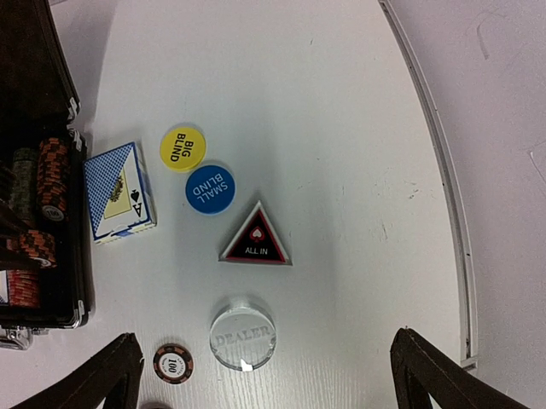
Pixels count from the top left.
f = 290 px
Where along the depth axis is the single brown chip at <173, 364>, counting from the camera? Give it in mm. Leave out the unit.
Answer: 244
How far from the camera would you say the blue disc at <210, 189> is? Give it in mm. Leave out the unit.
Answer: 288
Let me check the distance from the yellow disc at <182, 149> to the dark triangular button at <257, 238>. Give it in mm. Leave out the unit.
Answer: 121
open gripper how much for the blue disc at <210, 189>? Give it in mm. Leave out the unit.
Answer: 50
